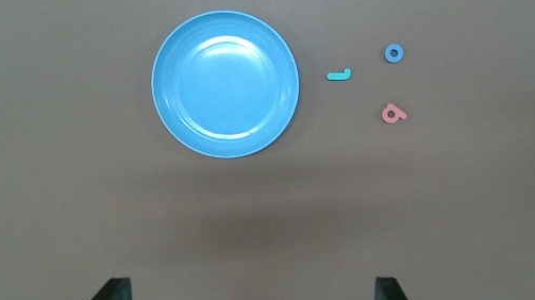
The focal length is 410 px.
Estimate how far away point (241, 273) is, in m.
0.618
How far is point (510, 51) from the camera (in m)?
0.577
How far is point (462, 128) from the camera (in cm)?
59.2
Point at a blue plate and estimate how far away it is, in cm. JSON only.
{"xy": [224, 71], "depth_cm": 57.0}
